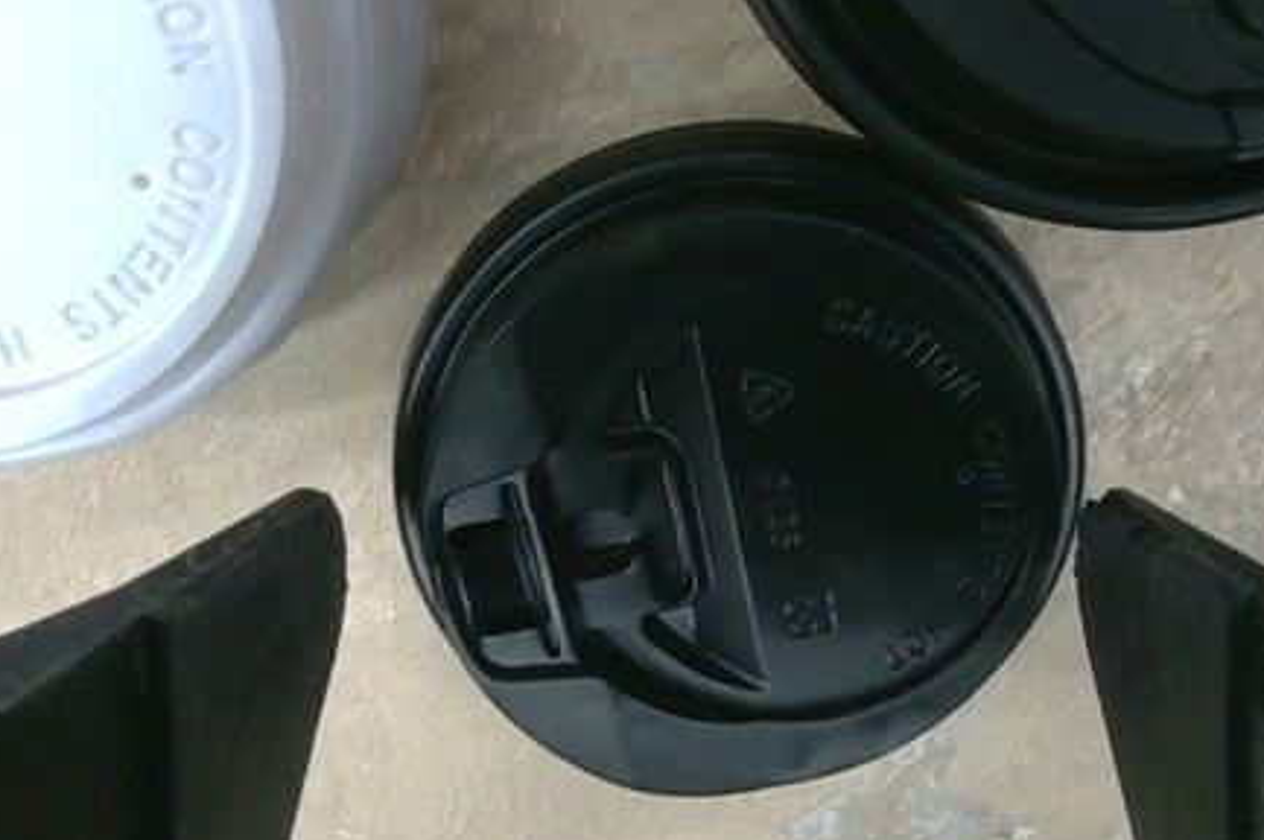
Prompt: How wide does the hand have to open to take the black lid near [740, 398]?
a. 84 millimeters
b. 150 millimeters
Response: a. 84 millimeters

